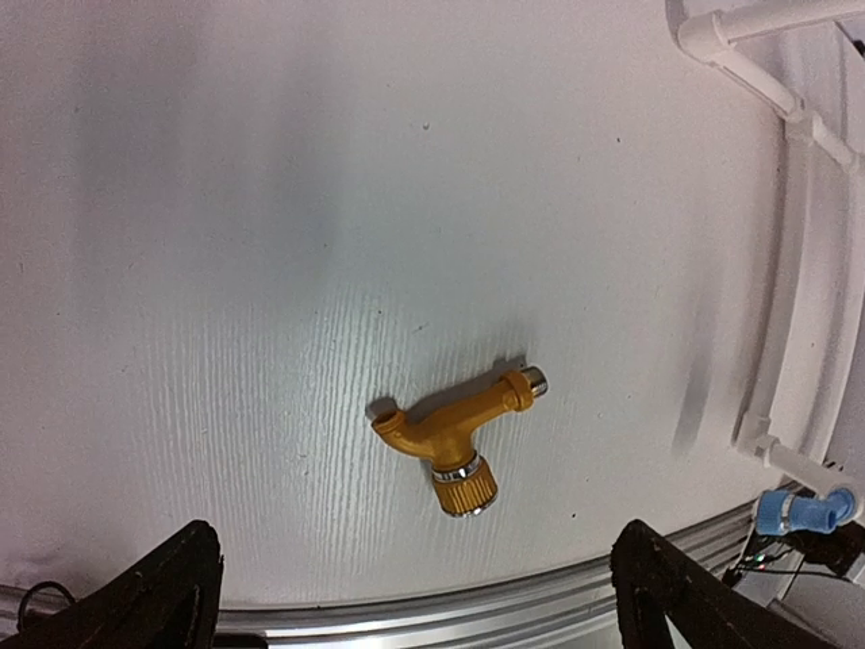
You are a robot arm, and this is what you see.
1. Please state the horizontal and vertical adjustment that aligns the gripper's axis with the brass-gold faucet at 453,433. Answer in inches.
right by 0.7 inches and down by 3.6 inches
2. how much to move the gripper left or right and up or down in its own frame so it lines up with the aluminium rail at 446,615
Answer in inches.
right by 0.8 inches and down by 10.6 inches
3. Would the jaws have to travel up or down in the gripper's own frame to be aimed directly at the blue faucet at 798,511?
down
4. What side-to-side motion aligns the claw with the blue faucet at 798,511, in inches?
right by 11.6 inches
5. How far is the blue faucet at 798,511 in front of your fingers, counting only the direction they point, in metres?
about 0.102 metres
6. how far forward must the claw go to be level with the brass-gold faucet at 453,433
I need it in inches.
about 5.9 inches
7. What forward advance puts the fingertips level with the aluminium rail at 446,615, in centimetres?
about 12.2 centimetres
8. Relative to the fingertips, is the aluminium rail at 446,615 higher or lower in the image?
lower
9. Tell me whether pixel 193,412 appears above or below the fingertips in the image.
above
